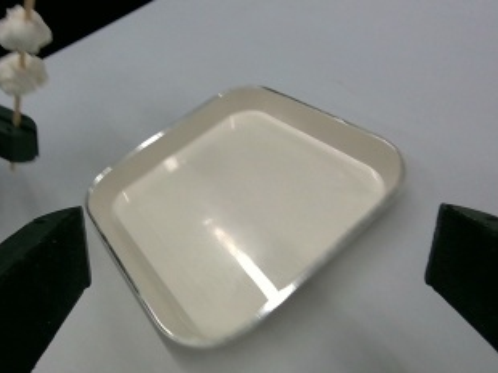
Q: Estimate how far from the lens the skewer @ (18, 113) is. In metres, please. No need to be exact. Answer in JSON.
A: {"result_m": 0.19}
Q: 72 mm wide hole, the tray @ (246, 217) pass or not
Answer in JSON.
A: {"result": false}
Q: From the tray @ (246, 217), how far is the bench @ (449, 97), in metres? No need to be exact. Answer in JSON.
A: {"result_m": 0.15}
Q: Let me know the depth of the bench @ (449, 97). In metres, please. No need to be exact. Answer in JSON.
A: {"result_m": 0.22}
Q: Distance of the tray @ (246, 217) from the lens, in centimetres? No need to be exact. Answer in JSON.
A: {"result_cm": 20}
